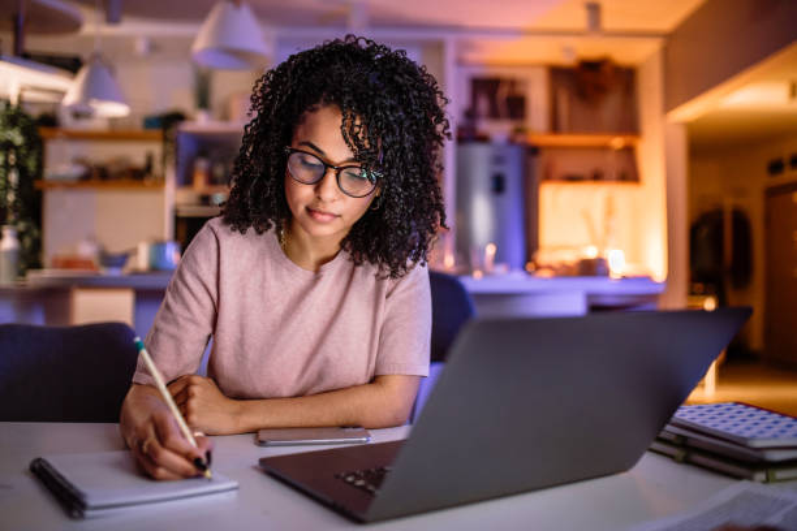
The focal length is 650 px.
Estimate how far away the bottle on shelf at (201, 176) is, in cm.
536.3
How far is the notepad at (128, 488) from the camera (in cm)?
68.2
